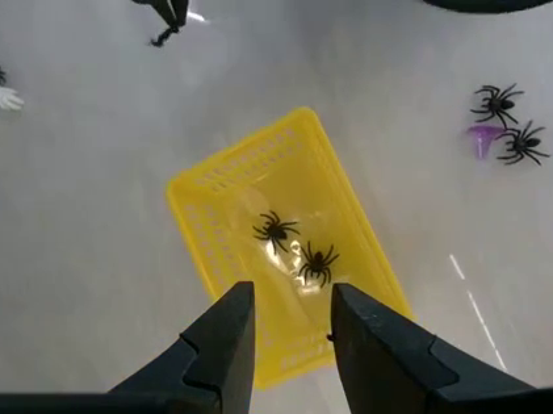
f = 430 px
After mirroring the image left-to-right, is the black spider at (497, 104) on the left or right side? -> Left.
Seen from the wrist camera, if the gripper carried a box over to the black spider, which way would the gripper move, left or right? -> Right.
